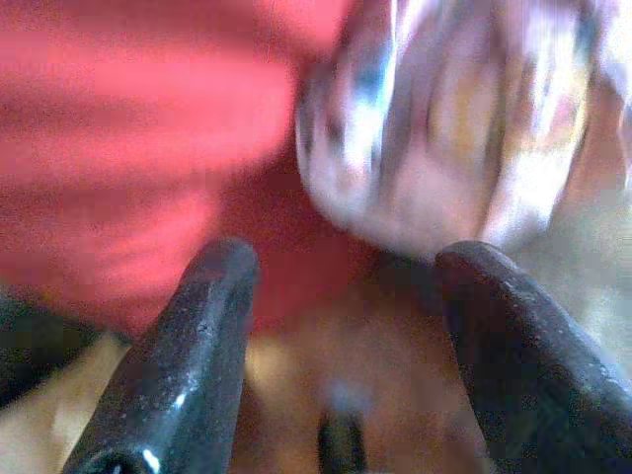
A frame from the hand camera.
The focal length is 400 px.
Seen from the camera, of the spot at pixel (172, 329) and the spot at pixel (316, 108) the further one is the spot at pixel (316, 108).
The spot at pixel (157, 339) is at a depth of 6.3 centimetres.
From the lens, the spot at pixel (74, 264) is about 24.4 centimetres away.
